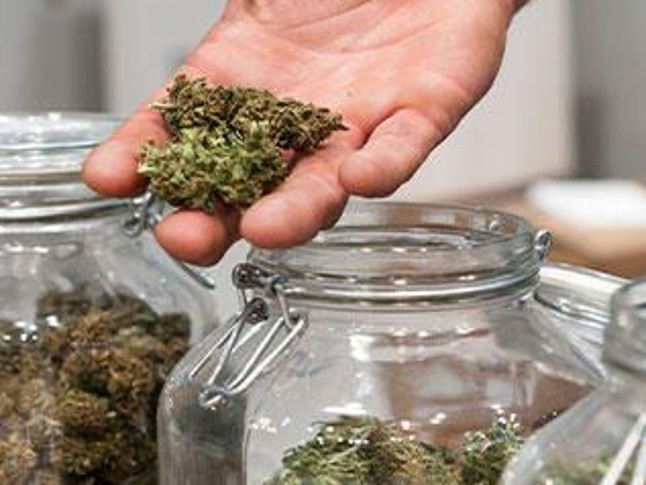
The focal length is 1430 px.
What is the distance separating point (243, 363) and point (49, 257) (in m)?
0.24

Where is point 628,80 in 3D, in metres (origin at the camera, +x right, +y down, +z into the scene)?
(0.97, -0.51, 4.54)

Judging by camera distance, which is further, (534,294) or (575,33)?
(575,33)

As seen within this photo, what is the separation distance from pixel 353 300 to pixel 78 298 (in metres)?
0.27

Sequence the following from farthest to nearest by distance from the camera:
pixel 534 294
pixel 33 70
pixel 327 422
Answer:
pixel 33 70, pixel 534 294, pixel 327 422

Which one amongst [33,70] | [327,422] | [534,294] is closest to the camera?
[327,422]

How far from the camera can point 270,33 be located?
109 cm

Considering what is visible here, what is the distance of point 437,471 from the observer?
752 mm

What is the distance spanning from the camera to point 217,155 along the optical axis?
87 cm

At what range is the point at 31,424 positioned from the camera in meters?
0.93

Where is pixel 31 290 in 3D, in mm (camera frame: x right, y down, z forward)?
(-200, 33, 984)

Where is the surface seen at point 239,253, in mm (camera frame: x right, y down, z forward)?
(-66, 9, 1131)

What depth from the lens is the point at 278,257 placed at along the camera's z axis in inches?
32.3

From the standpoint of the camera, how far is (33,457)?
0.93 metres

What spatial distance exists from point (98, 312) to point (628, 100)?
378 centimetres

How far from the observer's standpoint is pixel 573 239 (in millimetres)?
3403

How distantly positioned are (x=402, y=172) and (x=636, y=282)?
0.75 ft

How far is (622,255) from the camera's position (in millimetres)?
3317

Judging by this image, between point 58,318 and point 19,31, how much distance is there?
11.2ft

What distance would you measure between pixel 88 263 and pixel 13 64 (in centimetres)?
336

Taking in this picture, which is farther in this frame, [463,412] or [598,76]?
[598,76]

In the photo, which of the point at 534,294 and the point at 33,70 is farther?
the point at 33,70

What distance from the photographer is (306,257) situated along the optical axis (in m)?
0.81
